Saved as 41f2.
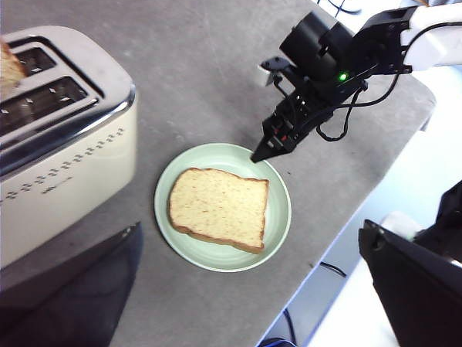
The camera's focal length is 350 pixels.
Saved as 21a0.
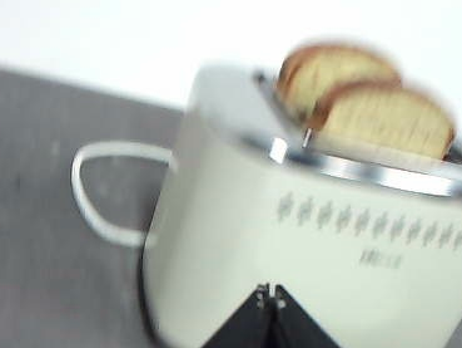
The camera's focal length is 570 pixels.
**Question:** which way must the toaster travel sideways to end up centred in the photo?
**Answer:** left

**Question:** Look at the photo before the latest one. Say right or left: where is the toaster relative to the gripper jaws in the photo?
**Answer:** left

